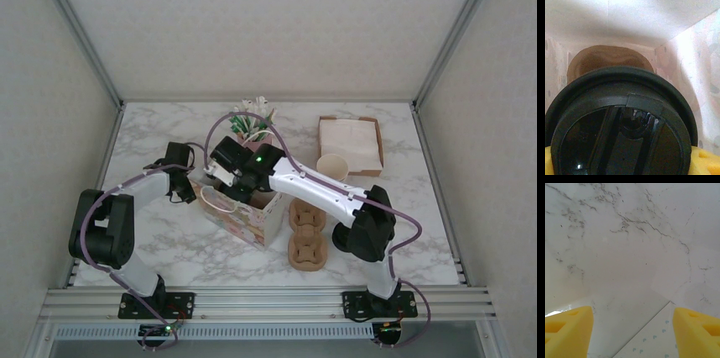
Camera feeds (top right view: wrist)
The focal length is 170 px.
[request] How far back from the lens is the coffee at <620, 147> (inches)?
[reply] 3 in
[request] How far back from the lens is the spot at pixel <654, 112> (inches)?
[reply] 3 in
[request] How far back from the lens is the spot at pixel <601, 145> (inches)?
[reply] 3 in
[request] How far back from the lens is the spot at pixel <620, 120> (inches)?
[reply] 3 in
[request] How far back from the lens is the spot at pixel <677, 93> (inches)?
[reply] 4 in
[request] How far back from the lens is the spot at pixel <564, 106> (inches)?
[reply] 3 in
